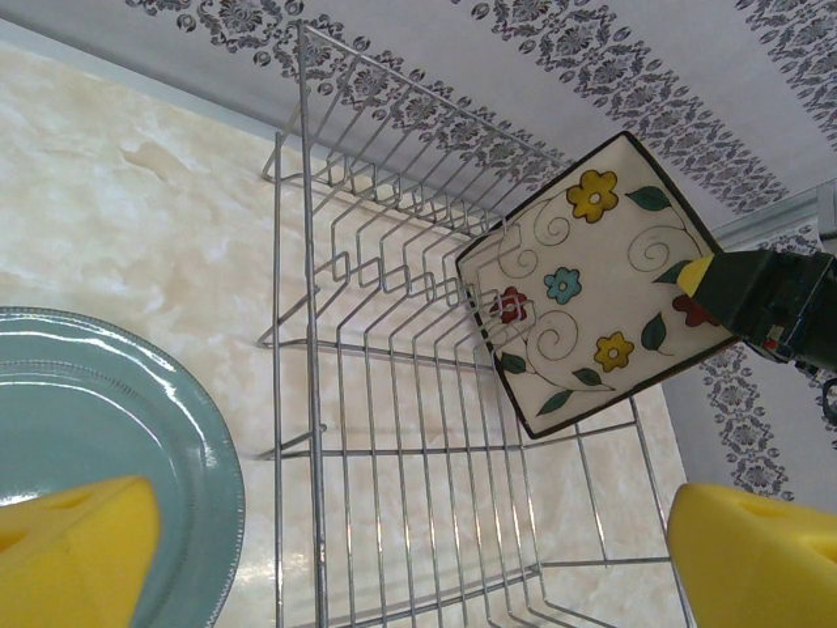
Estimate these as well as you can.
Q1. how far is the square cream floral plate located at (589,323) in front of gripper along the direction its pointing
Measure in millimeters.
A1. Roughly 340 mm

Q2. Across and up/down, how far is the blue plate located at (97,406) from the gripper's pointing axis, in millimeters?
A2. Left: 180 mm; down: 100 mm

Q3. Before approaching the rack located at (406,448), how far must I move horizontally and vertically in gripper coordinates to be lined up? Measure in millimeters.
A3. Left: 6 mm; down: 218 mm

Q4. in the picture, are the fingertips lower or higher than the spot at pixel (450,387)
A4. Lower

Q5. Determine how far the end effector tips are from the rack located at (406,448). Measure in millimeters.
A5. Roughly 350 mm

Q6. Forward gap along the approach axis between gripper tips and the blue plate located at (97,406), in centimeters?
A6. Roughly 16.8 cm

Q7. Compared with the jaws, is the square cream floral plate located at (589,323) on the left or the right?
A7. Right

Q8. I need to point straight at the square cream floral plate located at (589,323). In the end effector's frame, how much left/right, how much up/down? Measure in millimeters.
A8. Right: 156 mm; down: 132 mm

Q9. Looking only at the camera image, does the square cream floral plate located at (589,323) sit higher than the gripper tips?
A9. Yes

